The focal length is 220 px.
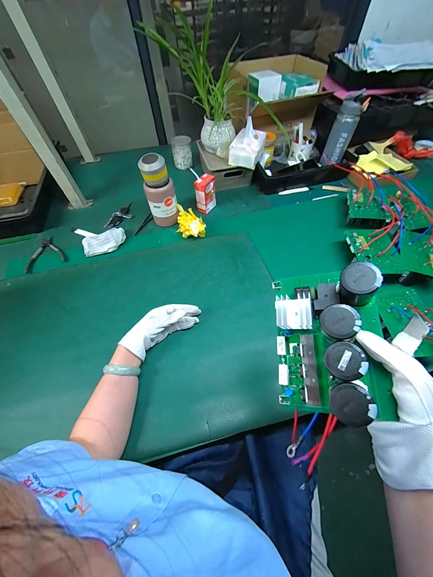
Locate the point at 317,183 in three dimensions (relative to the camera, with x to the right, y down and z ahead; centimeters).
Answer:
(39.4, -41.1, 84.9)

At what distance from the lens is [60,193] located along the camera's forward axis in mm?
837

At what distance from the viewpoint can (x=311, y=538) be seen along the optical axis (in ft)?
1.35

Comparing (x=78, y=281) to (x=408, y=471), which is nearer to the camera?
(x=408, y=471)

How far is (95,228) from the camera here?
71.7cm

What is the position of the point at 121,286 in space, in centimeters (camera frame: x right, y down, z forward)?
(-26.0, -0.6, 59.2)

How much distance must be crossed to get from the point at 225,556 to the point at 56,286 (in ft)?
2.10

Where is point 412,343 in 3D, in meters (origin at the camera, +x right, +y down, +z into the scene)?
(0.198, 0.056, 0.219)

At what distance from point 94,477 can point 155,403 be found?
0.17m

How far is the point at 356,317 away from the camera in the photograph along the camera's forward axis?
20.3cm

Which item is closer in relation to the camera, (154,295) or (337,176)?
(154,295)

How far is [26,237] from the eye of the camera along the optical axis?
702mm

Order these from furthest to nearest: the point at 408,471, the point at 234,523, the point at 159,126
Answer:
the point at 159,126
the point at 234,523
the point at 408,471

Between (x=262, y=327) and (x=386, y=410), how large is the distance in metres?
0.31

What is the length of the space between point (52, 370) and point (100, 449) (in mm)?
233

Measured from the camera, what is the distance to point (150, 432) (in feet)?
1.33

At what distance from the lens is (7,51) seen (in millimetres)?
1083

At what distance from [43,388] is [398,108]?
1440 mm

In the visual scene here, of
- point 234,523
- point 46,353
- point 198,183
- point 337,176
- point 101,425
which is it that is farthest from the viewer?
point 337,176

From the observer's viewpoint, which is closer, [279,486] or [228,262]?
[279,486]

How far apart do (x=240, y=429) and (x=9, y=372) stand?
0.51m

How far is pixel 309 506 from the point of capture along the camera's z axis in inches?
17.20

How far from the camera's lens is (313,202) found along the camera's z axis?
78.0 centimetres
